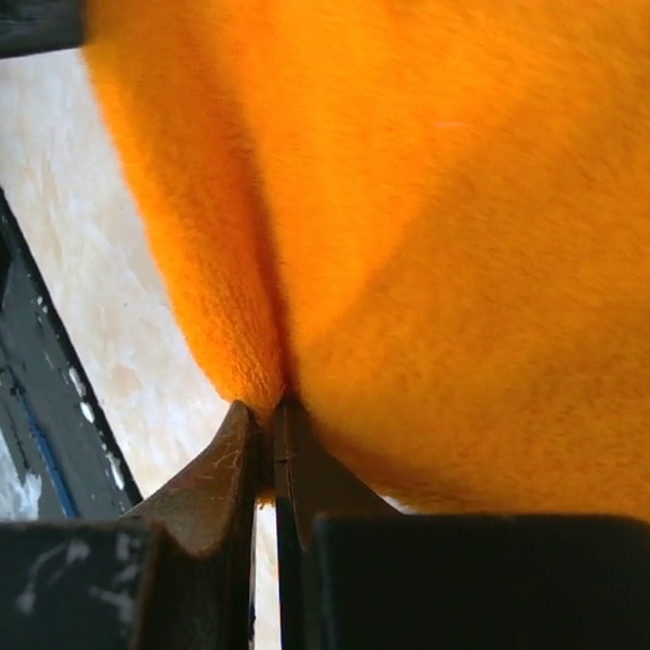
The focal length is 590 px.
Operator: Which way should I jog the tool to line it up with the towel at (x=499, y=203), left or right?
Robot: right
